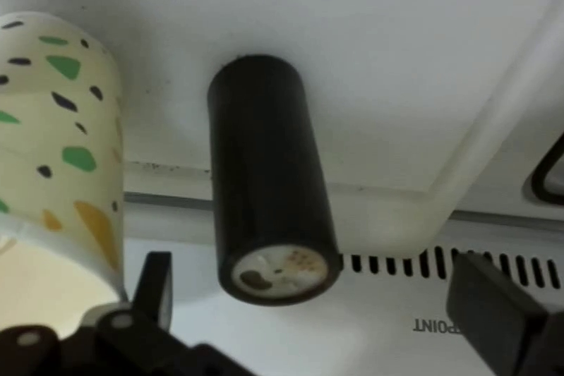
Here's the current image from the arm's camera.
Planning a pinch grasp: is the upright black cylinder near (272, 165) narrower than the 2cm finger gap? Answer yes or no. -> no
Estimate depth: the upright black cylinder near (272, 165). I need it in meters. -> 0.167
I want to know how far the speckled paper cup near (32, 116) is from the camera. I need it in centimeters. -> 14.5
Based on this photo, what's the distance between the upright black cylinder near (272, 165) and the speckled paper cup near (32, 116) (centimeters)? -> 7.4
